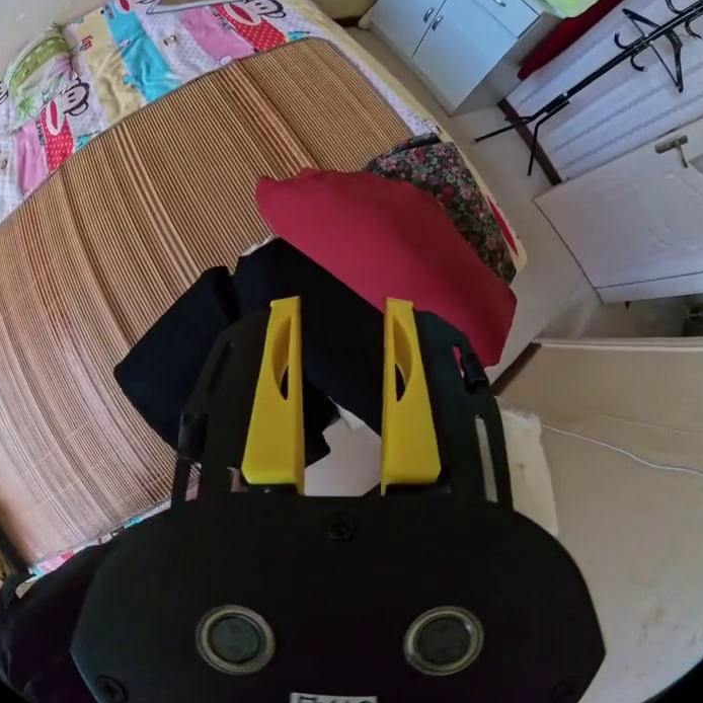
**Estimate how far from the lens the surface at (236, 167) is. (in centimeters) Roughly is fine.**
51 centimeters

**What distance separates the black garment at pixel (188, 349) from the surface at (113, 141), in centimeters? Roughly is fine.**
60 centimeters

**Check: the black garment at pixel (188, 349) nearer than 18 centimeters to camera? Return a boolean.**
False

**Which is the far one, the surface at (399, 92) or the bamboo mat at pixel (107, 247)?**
The surface at (399, 92)

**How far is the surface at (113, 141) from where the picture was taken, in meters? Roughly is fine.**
0.42 meters

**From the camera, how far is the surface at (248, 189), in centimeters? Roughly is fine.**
52 centimeters

